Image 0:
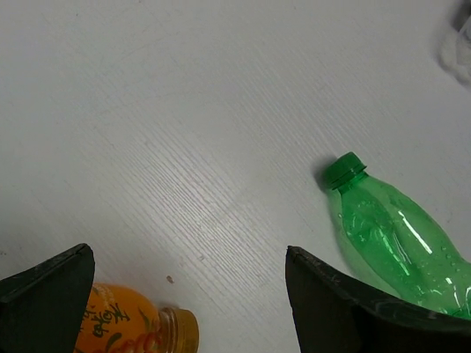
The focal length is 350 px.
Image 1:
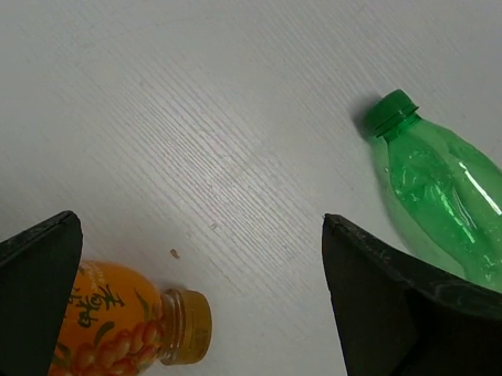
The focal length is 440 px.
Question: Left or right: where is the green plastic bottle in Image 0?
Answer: right

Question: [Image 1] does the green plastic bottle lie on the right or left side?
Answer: right

